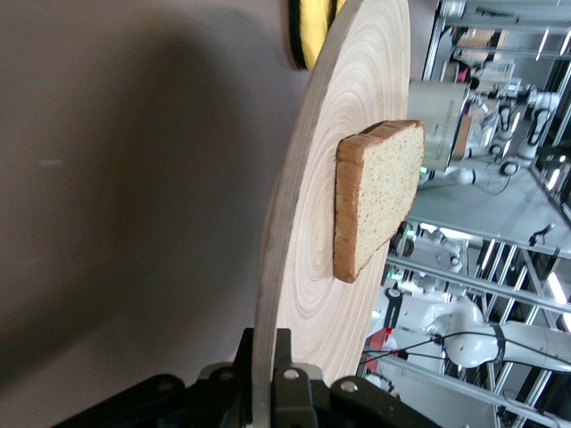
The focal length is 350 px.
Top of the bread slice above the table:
12.9 cm.
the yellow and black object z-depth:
29.6 cm.
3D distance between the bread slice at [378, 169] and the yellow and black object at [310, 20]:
16.4 cm.
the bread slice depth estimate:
21.8 cm.
